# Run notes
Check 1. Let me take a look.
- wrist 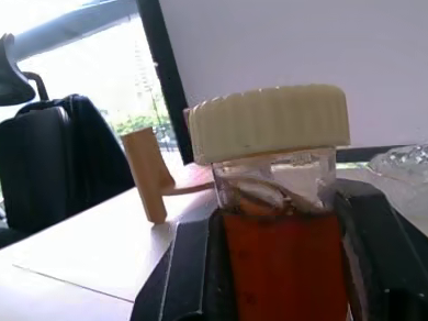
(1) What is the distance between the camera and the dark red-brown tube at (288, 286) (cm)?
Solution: around 8.4 centimeters
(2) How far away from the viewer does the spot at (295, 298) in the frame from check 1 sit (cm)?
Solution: around 8.5 centimeters
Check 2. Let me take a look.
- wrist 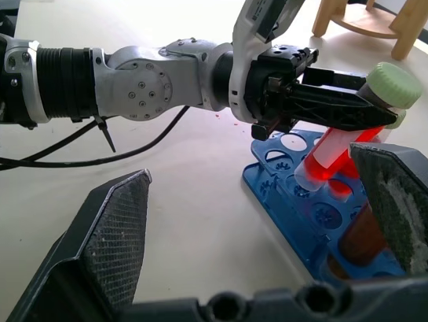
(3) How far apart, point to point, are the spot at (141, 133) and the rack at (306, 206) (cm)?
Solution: around 19.8 centimeters
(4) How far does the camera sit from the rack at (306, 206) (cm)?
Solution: around 24.8 centimeters
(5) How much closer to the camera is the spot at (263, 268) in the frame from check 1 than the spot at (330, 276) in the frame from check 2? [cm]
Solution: 14.8 centimeters
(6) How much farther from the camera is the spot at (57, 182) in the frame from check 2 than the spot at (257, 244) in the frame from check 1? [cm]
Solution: 20.1 centimeters
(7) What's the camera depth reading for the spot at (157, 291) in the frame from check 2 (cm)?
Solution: around 23.4 centimeters
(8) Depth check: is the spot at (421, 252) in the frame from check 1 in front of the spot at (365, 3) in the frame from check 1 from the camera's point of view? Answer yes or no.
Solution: yes
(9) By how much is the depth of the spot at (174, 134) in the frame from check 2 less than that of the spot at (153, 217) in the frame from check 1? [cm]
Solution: 31.5 centimeters
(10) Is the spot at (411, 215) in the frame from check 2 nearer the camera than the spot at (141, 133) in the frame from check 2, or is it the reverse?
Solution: the spot at (411, 215) in the frame from check 2
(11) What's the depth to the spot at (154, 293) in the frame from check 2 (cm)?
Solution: around 23.2 centimeters
